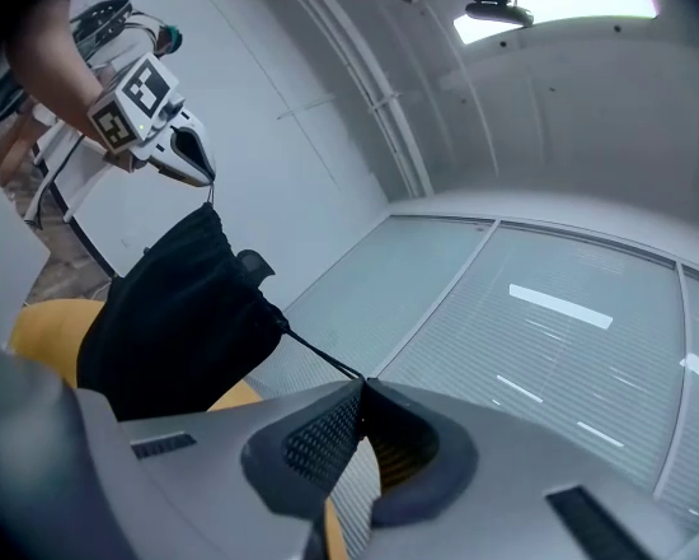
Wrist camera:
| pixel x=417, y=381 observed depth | 66.4 centimeters |
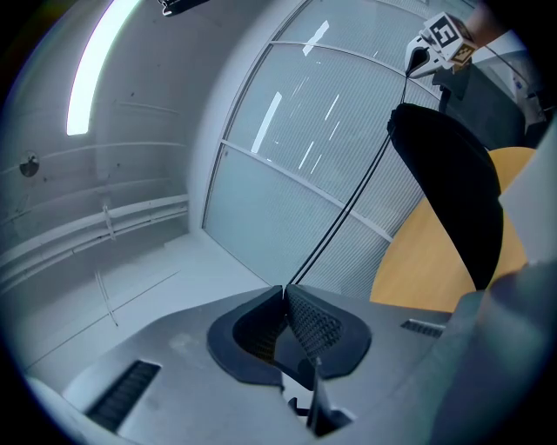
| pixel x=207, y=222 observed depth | 148.7 centimeters |
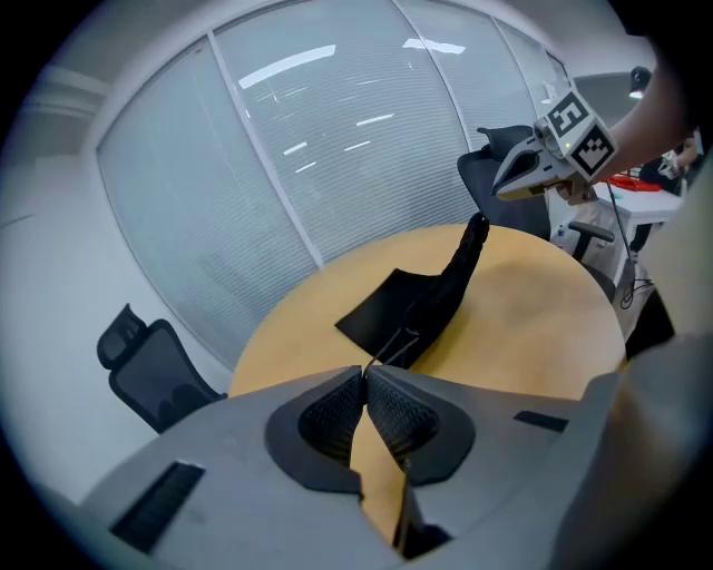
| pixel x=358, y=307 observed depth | 43.8 centimeters |
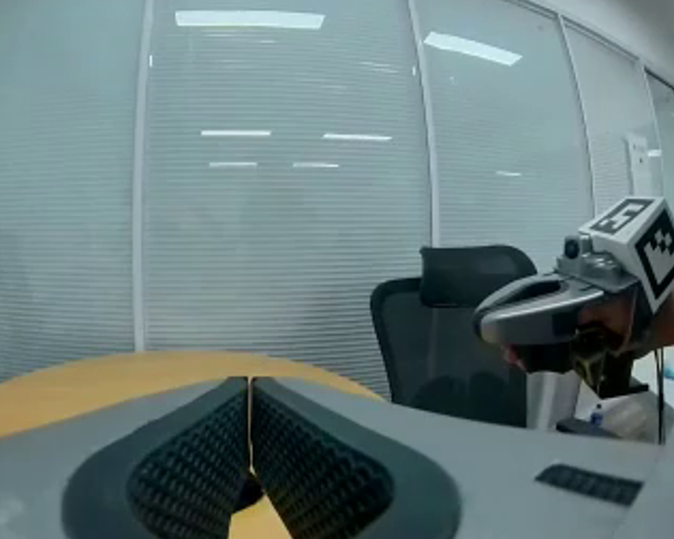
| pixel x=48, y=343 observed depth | 86.6 centimeters |
